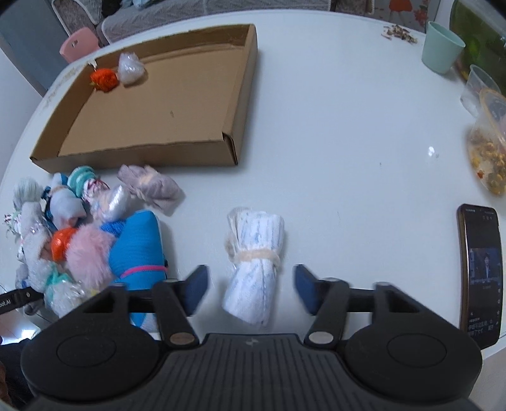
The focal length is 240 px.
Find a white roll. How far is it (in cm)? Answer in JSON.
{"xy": [255, 269], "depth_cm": 14.7}
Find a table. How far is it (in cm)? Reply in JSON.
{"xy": [348, 142], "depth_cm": 22.0}
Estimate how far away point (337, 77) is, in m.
0.253
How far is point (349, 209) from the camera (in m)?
0.198
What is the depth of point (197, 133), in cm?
23.9
